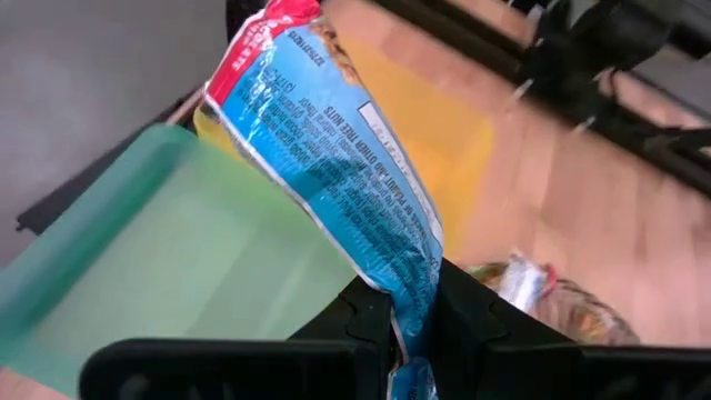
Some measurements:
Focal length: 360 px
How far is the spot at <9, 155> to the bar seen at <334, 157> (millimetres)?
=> 1485 mm
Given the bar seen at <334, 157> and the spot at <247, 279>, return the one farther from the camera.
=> the spot at <247, 279>
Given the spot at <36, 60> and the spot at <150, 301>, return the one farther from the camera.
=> the spot at <36, 60>
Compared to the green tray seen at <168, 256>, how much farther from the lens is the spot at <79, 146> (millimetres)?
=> 866 mm
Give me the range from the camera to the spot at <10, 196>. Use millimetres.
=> 1046 mm
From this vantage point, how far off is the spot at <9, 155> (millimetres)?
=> 1094 mm
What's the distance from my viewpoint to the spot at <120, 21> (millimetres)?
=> 1420 mm
